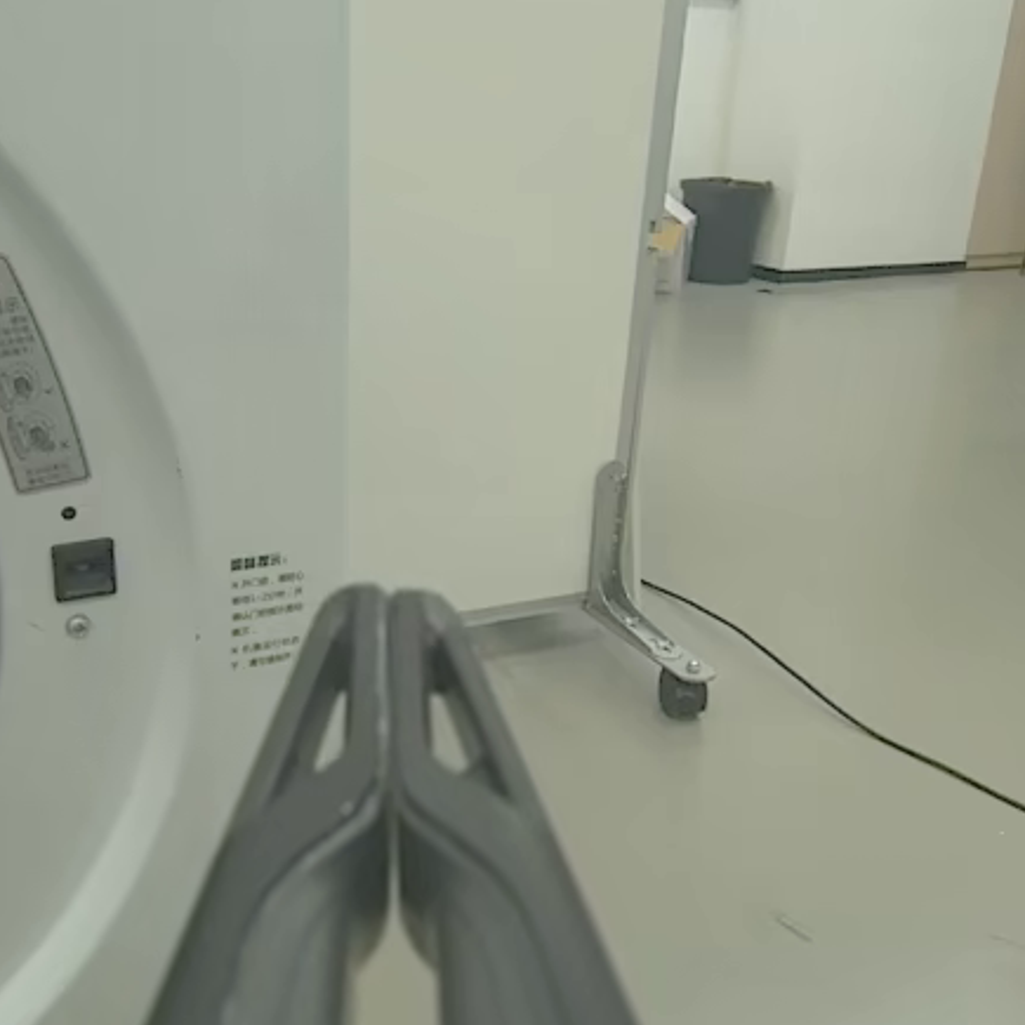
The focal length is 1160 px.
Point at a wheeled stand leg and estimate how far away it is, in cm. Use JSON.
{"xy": [611, 564], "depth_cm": 119.3}
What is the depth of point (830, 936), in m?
0.828
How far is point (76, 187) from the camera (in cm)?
31.4
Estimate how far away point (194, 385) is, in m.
0.346
